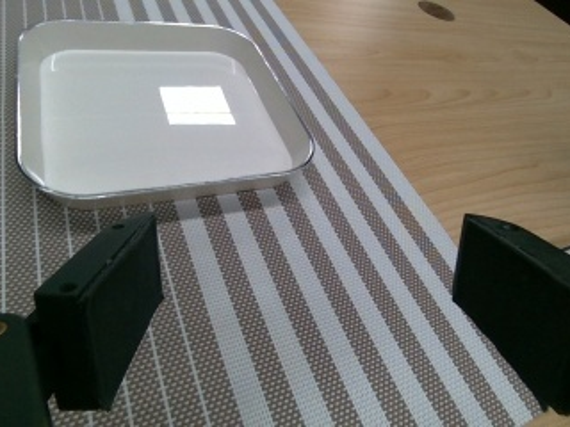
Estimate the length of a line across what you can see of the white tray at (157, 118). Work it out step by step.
Real size: about 15.2 cm
Edge pixels: (18, 114), (296, 114)
Size in pixels = 296 - 18 = 278 px
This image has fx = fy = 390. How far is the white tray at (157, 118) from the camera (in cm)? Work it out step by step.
Distance from the camera = focal length * real size / size in pixels = 390 * 15.2 / 278 = 21.3 cm
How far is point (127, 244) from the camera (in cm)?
8.2
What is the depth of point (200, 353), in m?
0.154
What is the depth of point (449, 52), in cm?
40.0
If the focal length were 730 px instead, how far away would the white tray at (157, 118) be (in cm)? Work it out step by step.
Distance from the camera = focal length * real size / size in pixels = 730 * 15.2 / 278 = 39.9 cm
